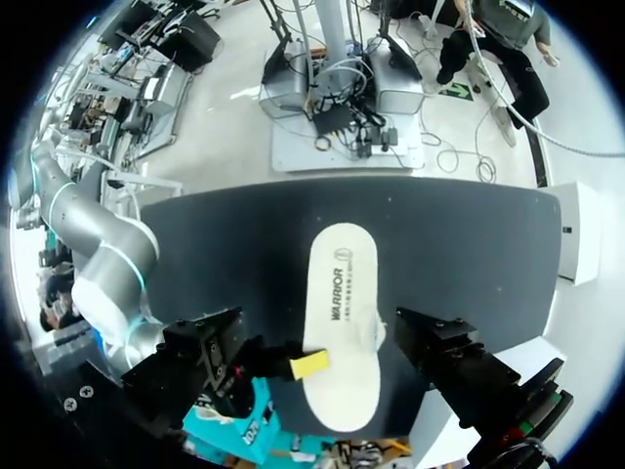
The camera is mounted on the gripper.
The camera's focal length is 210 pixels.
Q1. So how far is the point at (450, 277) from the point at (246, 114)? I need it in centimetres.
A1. 138.3 cm

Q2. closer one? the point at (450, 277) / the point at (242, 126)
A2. the point at (450, 277)

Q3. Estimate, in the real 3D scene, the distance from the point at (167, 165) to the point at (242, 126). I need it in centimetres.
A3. 76.2 cm

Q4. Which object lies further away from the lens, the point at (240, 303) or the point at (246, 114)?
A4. the point at (246, 114)

